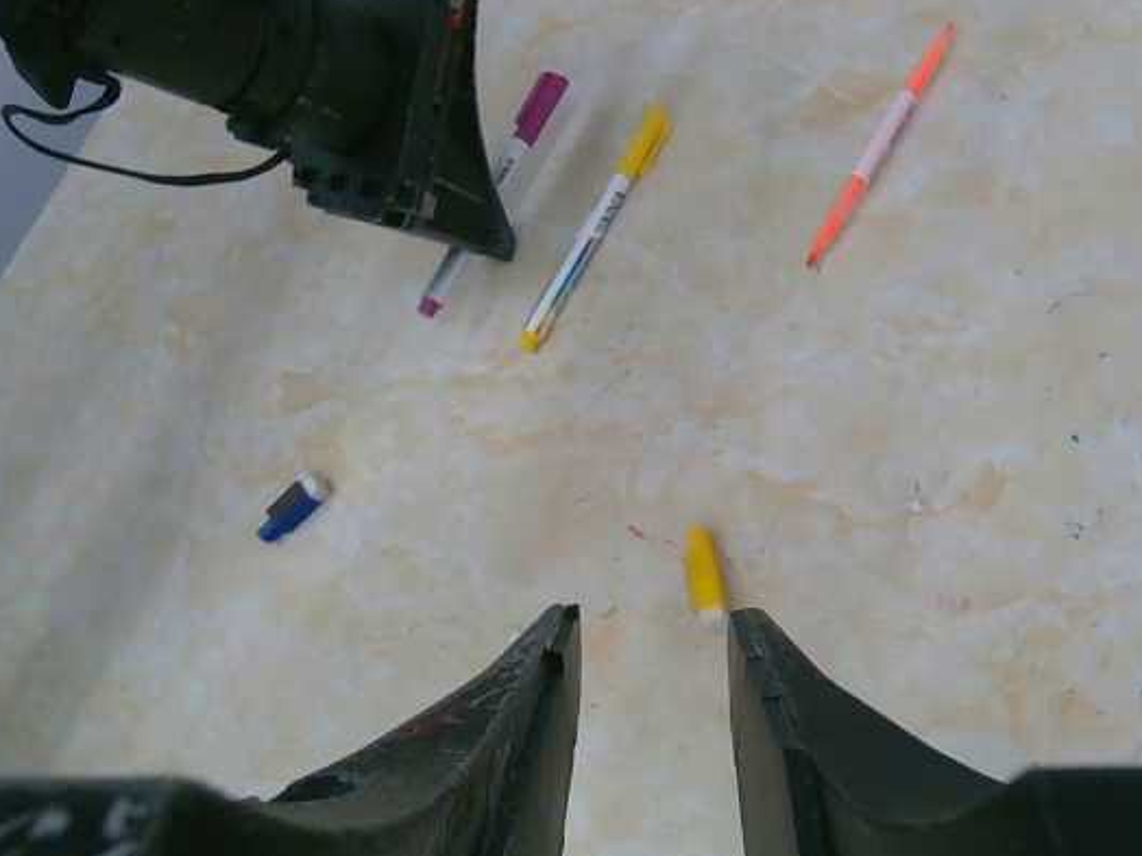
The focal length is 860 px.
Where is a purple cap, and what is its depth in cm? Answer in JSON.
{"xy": [550, 90], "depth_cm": 42.3}
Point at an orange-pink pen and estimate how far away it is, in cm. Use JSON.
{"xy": [898, 114], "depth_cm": 38.1}
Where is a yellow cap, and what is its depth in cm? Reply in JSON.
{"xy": [650, 133], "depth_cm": 42.4}
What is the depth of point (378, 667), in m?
0.381
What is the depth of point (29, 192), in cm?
64.2
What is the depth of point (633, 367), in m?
0.389
